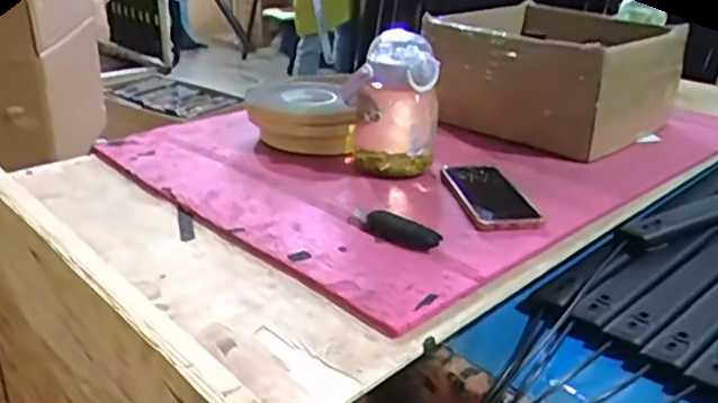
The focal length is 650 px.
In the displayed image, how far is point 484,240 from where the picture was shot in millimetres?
689

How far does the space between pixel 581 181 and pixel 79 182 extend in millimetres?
624

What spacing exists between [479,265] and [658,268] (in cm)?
26.5

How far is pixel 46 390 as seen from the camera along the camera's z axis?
2.234 feet

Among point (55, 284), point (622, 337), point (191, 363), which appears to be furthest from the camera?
point (622, 337)

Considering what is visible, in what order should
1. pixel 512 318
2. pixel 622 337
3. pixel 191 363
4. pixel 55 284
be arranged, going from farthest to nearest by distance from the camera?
pixel 512 318 → pixel 622 337 → pixel 55 284 → pixel 191 363

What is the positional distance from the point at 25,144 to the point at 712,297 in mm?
1095

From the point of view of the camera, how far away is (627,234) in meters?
0.775

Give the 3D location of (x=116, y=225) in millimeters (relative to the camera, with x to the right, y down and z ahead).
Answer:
(-259, 26, 693)

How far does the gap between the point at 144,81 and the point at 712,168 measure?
1902 mm

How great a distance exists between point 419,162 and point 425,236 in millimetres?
204

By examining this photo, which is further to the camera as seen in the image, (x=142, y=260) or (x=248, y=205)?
(x=248, y=205)

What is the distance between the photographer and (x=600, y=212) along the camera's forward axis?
31.84 inches

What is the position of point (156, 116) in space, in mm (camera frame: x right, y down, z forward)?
(-588, -247, 1889)

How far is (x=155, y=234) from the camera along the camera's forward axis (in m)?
0.697

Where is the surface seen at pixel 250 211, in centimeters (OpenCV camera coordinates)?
(-12.2, 1.1, 72.9)

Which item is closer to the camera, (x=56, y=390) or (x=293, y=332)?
(x=293, y=332)

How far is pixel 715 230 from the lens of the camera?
89.4 centimetres

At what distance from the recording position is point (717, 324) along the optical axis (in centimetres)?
73.3

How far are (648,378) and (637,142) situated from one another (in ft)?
1.431

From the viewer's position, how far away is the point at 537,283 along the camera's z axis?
2.294 ft

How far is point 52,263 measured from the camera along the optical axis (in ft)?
1.754

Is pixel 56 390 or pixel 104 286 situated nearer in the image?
pixel 104 286
